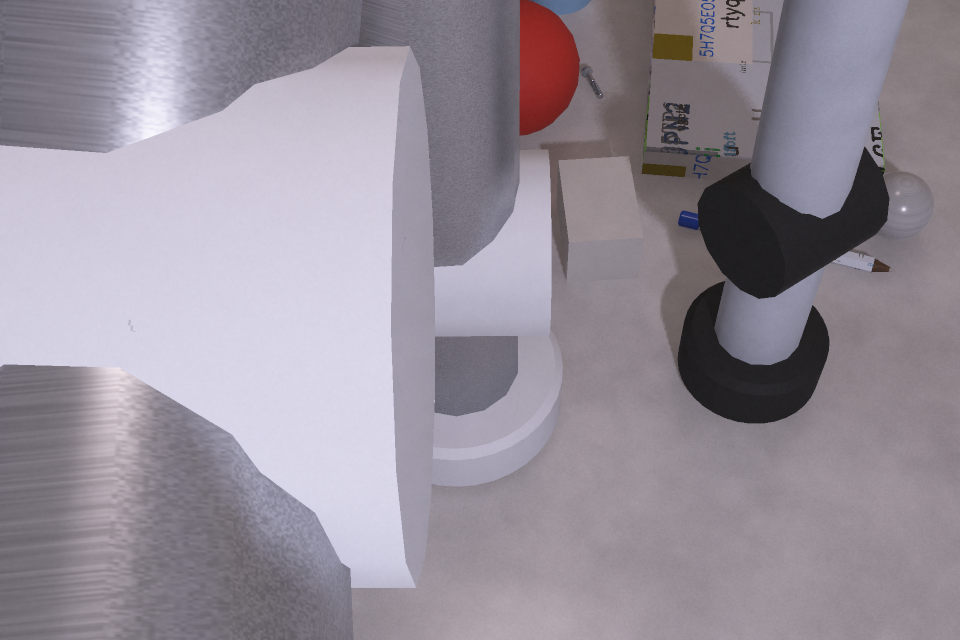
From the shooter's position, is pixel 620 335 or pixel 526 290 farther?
pixel 620 335

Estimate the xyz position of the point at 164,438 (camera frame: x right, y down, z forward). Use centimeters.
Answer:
(-3.8, 1.4, 13.9)

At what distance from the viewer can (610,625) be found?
0.538 metres

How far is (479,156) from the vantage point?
0.421 metres

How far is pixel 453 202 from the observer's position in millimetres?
436

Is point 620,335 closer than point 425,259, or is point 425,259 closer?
point 425,259

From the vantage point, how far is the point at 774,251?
19.19 inches

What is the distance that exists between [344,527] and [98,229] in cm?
4.9

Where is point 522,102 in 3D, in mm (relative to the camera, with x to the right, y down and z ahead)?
(25, -126, 672)

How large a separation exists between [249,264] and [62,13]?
0.040 metres

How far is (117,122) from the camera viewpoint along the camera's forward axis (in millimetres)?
147

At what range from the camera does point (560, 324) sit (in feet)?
2.094

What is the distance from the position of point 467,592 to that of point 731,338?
17.8 cm

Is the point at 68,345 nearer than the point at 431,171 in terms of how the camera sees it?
Yes

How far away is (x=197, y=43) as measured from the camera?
148 millimetres

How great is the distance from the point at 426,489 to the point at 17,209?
0.082 m

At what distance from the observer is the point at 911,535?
22.05 inches
